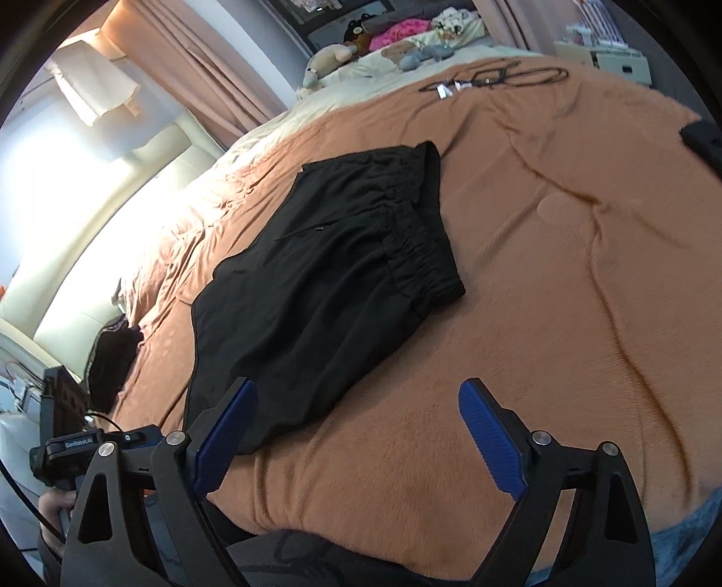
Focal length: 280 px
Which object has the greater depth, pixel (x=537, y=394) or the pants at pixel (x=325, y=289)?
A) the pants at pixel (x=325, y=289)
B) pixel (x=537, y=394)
A
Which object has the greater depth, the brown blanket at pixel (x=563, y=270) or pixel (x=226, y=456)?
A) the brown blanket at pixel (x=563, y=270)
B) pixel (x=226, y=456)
A
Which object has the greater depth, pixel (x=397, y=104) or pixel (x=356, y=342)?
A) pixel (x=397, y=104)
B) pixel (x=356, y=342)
A
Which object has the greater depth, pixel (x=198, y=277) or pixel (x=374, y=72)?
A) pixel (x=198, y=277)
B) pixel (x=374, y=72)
B
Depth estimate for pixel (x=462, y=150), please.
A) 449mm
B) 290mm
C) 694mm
B
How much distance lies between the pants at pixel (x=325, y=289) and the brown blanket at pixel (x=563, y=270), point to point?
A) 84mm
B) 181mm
B
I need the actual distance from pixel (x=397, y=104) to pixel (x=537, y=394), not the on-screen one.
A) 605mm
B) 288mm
A
